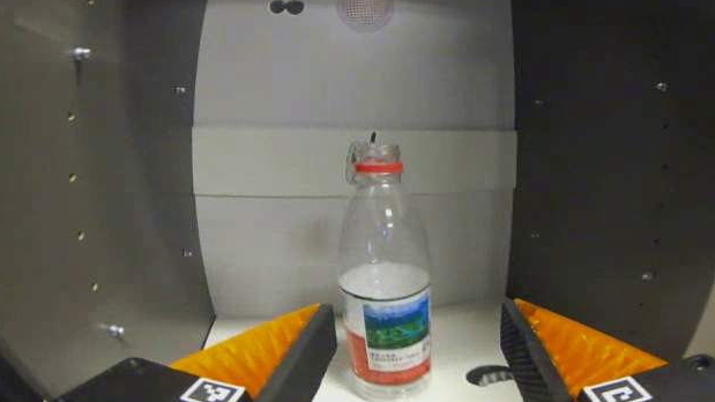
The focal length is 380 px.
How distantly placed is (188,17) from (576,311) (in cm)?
48.0

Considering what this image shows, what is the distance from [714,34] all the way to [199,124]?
43.4cm

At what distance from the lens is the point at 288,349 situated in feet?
0.404

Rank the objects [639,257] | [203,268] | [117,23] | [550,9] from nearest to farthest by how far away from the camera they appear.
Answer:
[117,23]
[639,257]
[550,9]
[203,268]

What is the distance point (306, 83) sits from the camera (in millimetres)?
347

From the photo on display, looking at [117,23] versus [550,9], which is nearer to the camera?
[117,23]

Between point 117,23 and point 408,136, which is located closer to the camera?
point 117,23

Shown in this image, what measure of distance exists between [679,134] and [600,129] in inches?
3.32

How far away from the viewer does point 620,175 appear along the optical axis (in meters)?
0.234

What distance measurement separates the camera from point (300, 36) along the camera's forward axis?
1.107ft

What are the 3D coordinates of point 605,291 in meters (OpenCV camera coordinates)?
(0.201, 0.099, 0.255)

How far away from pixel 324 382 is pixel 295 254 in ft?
0.498

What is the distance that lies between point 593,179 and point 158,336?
0.374 metres

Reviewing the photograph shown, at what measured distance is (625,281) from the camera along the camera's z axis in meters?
0.232

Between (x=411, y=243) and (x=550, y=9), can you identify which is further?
(x=550, y=9)

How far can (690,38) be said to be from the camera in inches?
5.51

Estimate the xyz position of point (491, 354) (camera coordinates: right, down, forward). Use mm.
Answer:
(120, 175, 317)

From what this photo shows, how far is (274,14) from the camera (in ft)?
1.079

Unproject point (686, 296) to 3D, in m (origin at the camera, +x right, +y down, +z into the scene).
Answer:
(0.211, 0.090, 0.168)

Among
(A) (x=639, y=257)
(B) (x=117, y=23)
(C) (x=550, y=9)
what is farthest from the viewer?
(C) (x=550, y=9)

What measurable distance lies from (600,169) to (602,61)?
0.340ft

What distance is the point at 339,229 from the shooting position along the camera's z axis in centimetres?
37.7

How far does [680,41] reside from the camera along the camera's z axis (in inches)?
5.84
